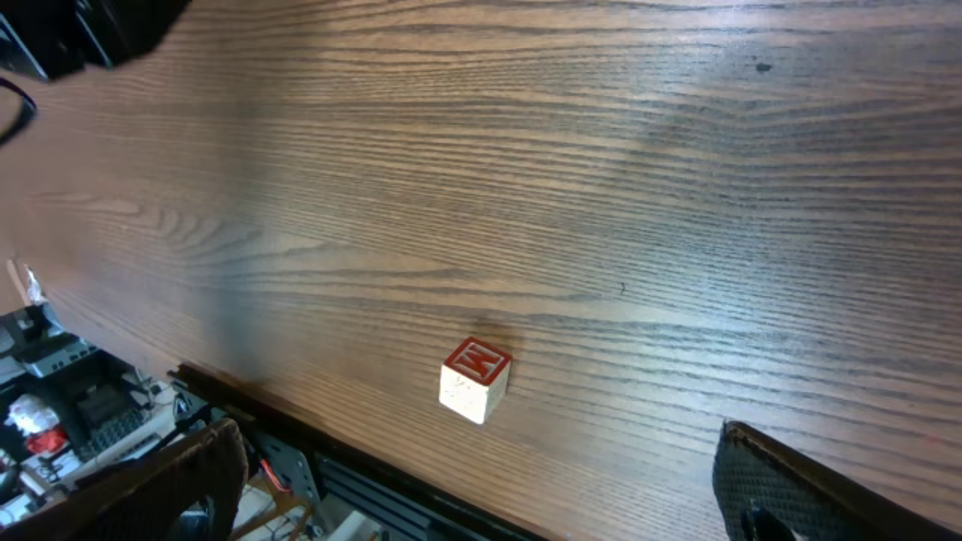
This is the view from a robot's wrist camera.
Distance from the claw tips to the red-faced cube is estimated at 6.9 inches.
